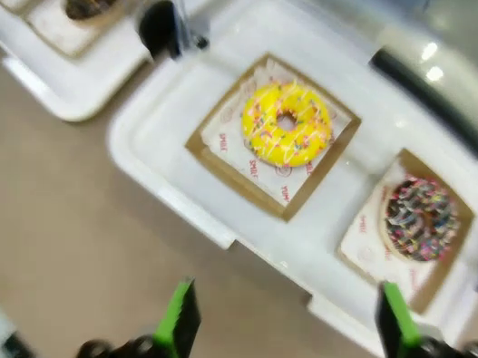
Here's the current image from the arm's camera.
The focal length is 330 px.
Someone behind the camera is looking at the sprinkled donut @ (420, 224). Which way should they turn their head to see the yellow donut @ (275, 145), left or right?
A. left B. right
A

If the yellow donut @ (275, 145) were turned to face the sprinkled donut @ (420, 224), would it be facing to the right or left in the photo?
A. left B. right
B

